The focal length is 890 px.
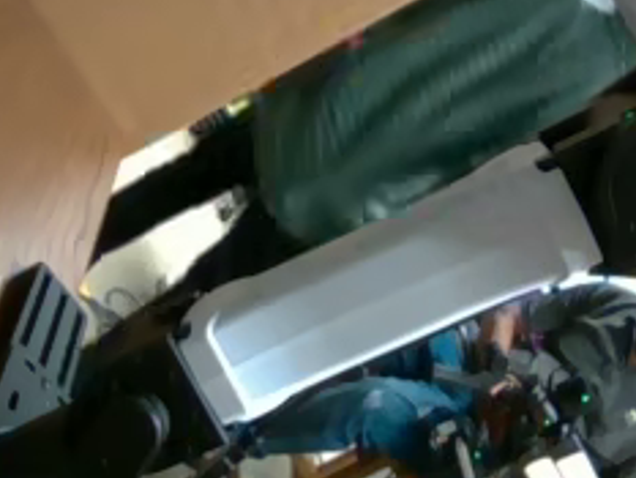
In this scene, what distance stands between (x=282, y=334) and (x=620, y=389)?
1679 millimetres

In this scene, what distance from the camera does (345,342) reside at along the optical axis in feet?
1.38

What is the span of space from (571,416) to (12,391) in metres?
1.44

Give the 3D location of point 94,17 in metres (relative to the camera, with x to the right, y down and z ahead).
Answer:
(-0.235, -0.231, 0.906)

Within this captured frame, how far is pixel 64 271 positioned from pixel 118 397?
31.0cm

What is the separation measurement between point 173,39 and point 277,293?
0.57m

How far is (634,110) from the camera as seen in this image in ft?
1.26

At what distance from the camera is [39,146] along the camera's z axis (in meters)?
0.77

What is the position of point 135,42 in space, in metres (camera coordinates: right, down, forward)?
(-0.195, -0.208, 0.924)

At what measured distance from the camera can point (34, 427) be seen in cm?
47.1

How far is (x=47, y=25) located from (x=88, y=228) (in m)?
0.25

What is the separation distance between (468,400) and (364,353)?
1.50 meters

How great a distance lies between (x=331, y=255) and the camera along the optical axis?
0.42m

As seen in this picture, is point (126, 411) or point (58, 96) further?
point (58, 96)

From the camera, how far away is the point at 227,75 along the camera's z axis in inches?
37.43

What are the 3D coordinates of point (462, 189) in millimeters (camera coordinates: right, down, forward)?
(66, -23, 410)

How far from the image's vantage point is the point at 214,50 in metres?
0.94

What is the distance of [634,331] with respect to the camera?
6.594 feet

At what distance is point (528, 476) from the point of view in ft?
5.85
